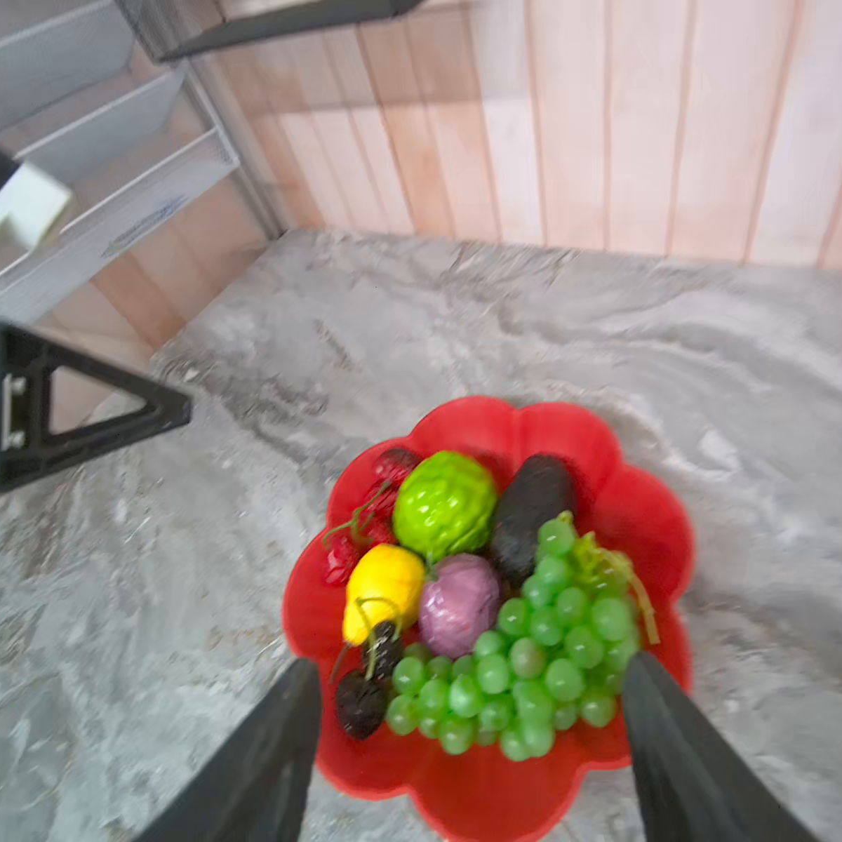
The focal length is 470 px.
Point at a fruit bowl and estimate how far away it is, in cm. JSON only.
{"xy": [480, 796], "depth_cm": 23.1}
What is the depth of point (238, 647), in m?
0.35
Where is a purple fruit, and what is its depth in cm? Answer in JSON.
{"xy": [462, 600], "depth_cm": 27.7}
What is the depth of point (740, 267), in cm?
46.7
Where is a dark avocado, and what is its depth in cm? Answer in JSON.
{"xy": [541, 495], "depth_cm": 30.5}
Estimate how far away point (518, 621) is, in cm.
25.8
